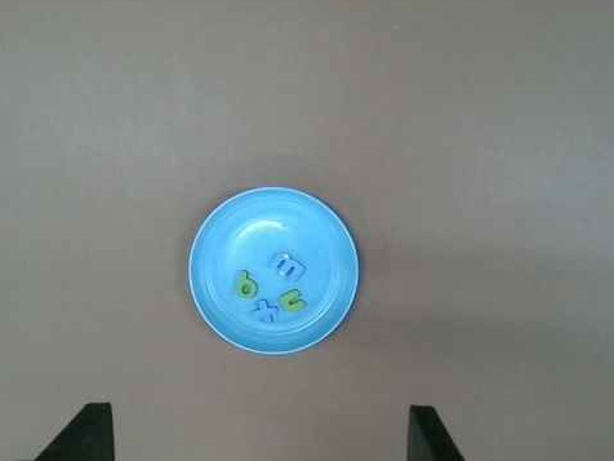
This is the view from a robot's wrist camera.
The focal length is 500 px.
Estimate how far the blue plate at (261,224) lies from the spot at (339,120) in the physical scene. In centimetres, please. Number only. 15.5
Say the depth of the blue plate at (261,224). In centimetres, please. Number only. 60.3
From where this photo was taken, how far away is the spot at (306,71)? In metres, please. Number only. 0.596
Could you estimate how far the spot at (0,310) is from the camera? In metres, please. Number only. 0.608
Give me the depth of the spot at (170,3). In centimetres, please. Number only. 58.4
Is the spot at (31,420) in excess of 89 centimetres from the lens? No.
